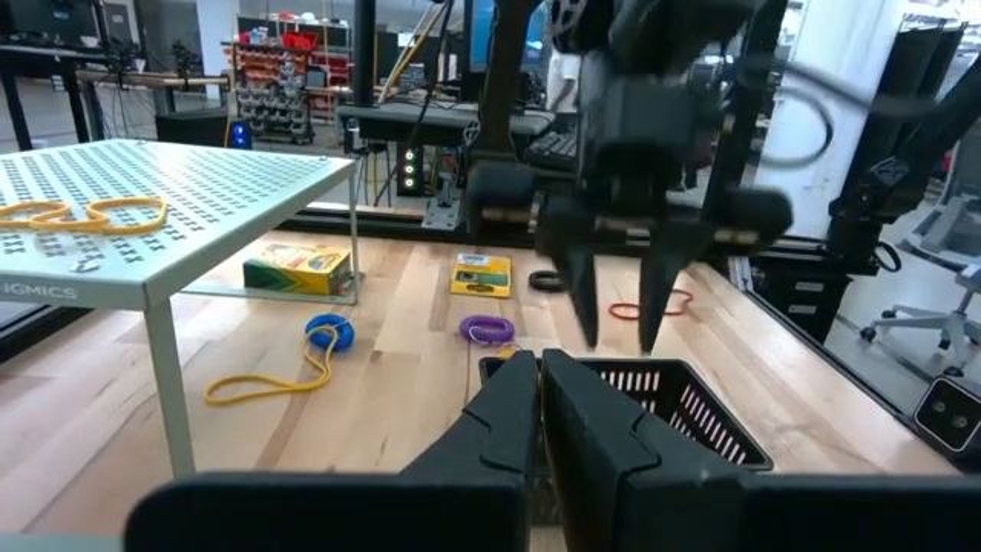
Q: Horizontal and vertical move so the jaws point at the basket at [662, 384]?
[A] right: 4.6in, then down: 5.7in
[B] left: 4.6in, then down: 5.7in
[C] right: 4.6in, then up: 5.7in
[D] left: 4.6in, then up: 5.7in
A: [A] right: 4.6in, then down: 5.7in
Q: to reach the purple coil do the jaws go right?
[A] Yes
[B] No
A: [B] No
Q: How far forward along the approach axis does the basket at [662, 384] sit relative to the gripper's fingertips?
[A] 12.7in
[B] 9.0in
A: [B] 9.0in
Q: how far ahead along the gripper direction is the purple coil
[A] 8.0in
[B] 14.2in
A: [B] 14.2in
